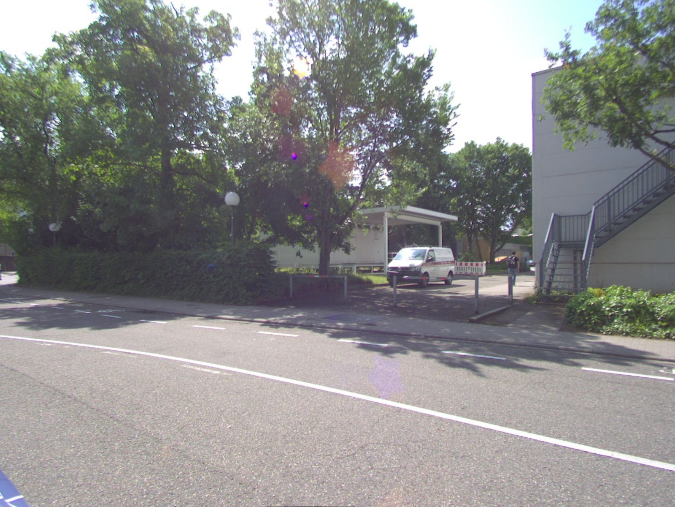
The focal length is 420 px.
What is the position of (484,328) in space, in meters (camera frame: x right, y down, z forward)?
(3.13, 1.55, 9.20)

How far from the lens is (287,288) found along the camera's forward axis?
15.4 metres

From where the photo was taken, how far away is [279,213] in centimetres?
1660

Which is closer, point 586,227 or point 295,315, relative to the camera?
point 295,315

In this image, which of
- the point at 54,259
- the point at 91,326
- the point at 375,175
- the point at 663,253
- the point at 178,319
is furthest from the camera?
the point at 54,259

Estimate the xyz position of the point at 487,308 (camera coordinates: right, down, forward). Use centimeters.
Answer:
(435, 155, 1255)

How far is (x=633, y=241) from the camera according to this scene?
13976 millimetres

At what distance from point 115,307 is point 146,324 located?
206 inches

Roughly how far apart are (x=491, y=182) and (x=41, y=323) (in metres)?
43.1

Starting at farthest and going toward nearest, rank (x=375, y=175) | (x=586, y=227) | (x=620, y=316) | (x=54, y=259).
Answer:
(x=54, y=259), (x=375, y=175), (x=586, y=227), (x=620, y=316)

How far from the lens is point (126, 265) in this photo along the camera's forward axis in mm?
18796

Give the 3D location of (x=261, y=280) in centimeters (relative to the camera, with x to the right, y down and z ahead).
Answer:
(-263, 90, 1430)

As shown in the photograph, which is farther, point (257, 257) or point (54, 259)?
point (54, 259)

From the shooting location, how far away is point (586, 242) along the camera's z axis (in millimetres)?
14692

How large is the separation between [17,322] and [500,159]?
1707 inches

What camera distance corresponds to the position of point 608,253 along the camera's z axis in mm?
14338

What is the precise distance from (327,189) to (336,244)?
3864 mm

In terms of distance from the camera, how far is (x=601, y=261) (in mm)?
14477

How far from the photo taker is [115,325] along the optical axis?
10284 mm

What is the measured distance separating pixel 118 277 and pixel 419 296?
44.8ft

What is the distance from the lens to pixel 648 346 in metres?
7.37

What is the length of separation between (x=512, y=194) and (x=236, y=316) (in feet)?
121

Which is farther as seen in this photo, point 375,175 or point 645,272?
point 375,175
